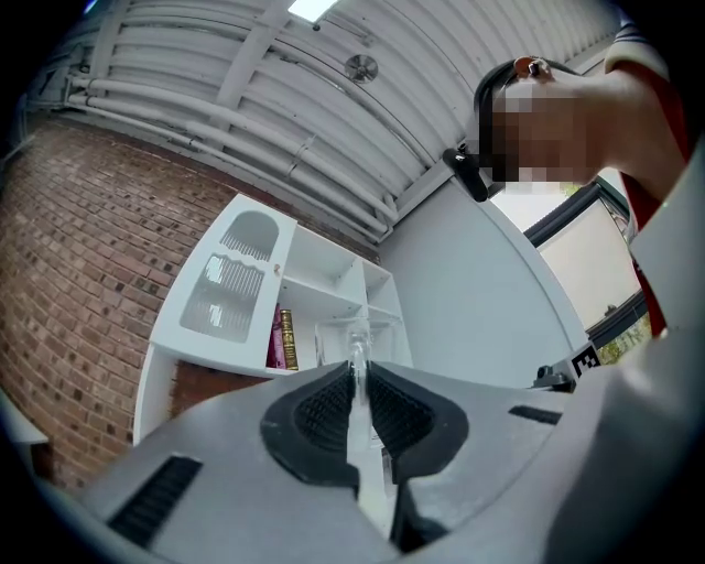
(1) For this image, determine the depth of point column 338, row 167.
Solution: approximately 1.40m
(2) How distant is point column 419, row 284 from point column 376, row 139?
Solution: approximately 1.34m
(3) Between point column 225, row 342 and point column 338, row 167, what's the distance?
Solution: approximately 1.63m
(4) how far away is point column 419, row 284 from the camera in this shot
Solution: approximately 1.28m
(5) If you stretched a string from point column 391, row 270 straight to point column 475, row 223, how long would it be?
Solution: approximately 0.83m
